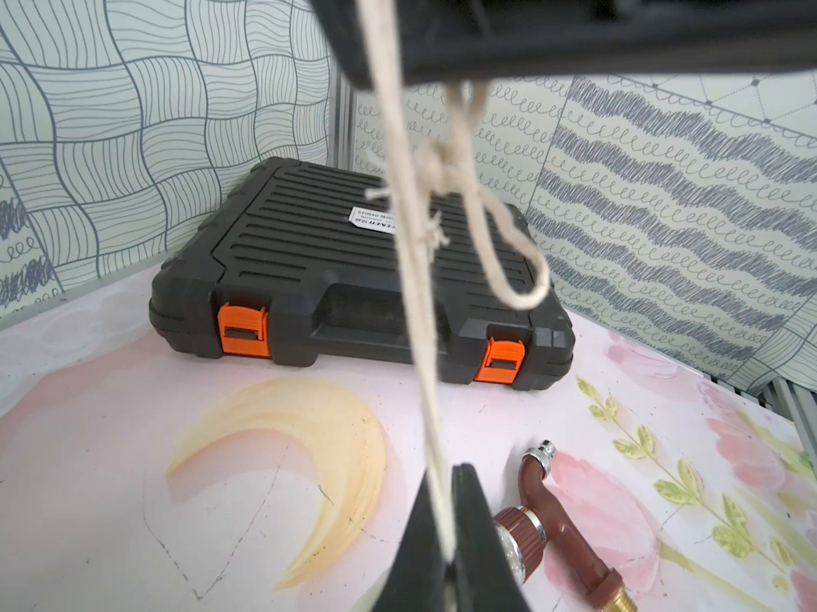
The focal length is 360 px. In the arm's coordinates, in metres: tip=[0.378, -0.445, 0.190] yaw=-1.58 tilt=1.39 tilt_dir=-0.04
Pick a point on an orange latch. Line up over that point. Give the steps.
Orange latch: at (505, 353)
Spot straight below the gripper: below the picture
Error right in the picture ≈ 0.077 m
Error up in the picture ≈ 0.182 m
Picture right, in the arm's axes = (cos(yaw), sin(yaw)) = (cos(-1.58), sin(-1.58)) = (-0.009, -1.000)
Picture up, in the arm's axes = (-sin(yaw), cos(yaw)) = (1.000, -0.009)
Move = error right × picture right + error up × picture up = 0.077 × (-0.009, -1.000) + 0.182 × (1.000, -0.009) = (0.181, -0.079) m
Target = tip + move = (0.378, -0.445) + (0.181, -0.079) = (0.559, -0.524) m
Length of the move = √(0.181² + (-0.079)²) = 0.197 m
Lined up already (within 0.02 m)? 0.197 ≥ 0.02, so no
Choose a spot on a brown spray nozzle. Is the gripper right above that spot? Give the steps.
Brown spray nozzle: at (537, 525)
Spot straight below the gripper: below the picture
Error right in the picture ≈ 0.091 m
Error up in the picture ≈ 0.058 m
Picture right, in the arm's axes = (cos(yaw), sin(yaw)) = (cos(-1.58), sin(-1.58)) = (-0.009, -1.000)
Picture up, in the arm's axes = (-sin(yaw), cos(yaw)) = (1.000, -0.009)
Move = error right × picture right + error up × picture up = 0.091 × (-0.009, -1.000) + 0.058 × (1.000, -0.009) = (0.057, -0.092) m
Target = tip + move = (0.378, -0.445) + (0.057, -0.092) = (0.435, -0.537) m
Length of the move = √(0.057² + (-0.092)²) = 0.108 m
Lined up (within 0.02 m)? 0.108 ≥ 0.02, so no
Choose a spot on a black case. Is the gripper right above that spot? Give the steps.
Black case: at (279, 253)
Spot straight below the gripper: below the picture
Error right in the picture ≈ -0.138 m
Error up in the picture ≈ 0.236 m
Picture right, in the arm's axes = (cos(yaw), sin(yaw)) = (cos(-1.58), sin(-1.58)) = (-0.009, -1.000)
Picture up, in the arm's axes = (-sin(yaw), cos(yaw)) = (1.000, -0.009)
Move = error right × picture right + error up × picture up = -0.138 × (-0.009, -1.000) + 0.236 × (1.000, -0.009) = (0.237, 0.136) m
Target = tip + move = (0.378, -0.445) + (0.237, 0.136) = (0.615, -0.309) m
Length of the move = √(0.237² + 0.136²) = 0.273 m
Lined up (within 0.02 m)? 0.273 ≥ 0.02, so no
